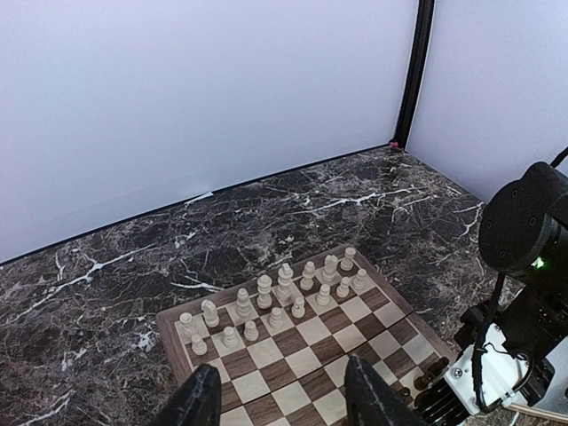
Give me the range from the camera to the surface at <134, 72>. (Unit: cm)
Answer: I'd say 39.3 cm.
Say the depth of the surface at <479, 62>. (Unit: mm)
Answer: Estimated at 541 mm.
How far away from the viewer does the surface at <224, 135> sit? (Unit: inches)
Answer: Roughly 21.4 in.
